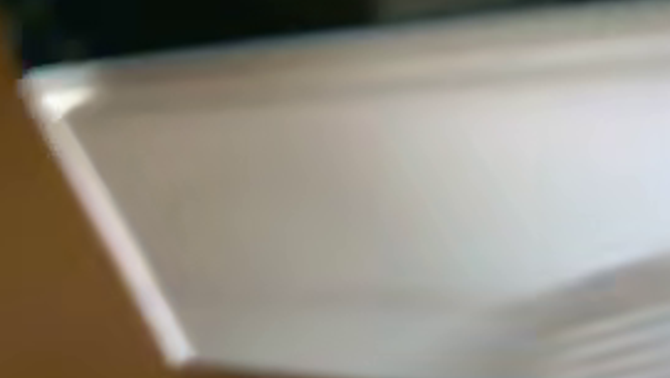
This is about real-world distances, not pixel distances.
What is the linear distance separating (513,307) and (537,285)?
0.122 ft

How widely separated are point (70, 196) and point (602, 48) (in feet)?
1.674

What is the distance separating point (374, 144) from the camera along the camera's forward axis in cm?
67.4

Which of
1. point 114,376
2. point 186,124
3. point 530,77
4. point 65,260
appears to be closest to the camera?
point 530,77

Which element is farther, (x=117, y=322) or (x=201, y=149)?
(x=117, y=322)

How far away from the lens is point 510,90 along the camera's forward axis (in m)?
0.608

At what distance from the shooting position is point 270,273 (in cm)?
81.5

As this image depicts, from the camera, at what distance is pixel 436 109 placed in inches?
25.04

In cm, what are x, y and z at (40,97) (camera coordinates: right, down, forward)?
(-28.8, -9.0, 76.1)

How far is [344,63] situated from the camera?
2.094 feet

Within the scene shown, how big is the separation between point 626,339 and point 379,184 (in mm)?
254

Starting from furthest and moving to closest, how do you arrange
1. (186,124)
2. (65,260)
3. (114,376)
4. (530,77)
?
(114,376) → (65,260) → (186,124) → (530,77)

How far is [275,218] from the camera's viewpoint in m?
0.763

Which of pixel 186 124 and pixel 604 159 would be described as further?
pixel 186 124

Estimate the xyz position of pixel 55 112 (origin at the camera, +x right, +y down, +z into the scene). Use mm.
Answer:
(-274, -76, 764)

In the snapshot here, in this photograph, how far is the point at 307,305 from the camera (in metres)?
0.828

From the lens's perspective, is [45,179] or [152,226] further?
[152,226]

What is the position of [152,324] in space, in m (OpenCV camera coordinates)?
(-0.217, 0.160, 0.921)

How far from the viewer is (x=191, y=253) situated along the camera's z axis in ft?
2.739

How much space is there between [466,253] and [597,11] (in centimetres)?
23.2

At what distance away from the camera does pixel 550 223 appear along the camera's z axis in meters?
0.670

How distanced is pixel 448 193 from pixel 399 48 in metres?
0.133

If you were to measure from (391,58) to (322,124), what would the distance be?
0.086 metres
